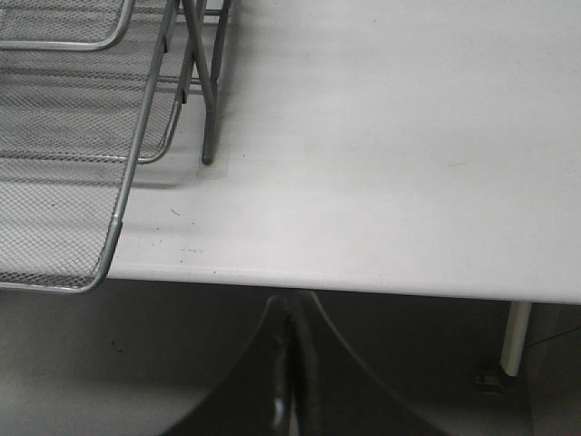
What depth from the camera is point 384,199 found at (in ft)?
1.378

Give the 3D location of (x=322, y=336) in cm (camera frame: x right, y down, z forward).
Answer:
(0.7, 2.5, 8.8)

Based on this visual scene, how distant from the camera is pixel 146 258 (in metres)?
0.404

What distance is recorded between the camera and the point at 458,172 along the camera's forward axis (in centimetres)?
43.0

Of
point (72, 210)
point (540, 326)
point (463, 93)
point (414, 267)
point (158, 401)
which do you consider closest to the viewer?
point (414, 267)

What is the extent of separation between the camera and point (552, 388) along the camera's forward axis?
832 millimetres

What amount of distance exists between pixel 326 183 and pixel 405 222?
8.2cm

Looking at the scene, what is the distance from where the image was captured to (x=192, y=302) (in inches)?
43.24

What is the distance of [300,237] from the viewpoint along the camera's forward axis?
0.407 m

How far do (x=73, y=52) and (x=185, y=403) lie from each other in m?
0.893

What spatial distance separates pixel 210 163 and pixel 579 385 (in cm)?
71.9

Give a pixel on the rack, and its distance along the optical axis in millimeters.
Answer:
[119, 209], 292 millimeters

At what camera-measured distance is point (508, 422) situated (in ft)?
3.117

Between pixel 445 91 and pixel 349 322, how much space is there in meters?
0.707

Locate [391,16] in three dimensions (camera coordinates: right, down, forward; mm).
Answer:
(120, -220, 520)

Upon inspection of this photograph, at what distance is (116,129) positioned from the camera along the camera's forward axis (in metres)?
0.454

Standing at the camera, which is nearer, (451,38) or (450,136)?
(450,136)

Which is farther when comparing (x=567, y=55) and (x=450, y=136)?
(x=567, y=55)
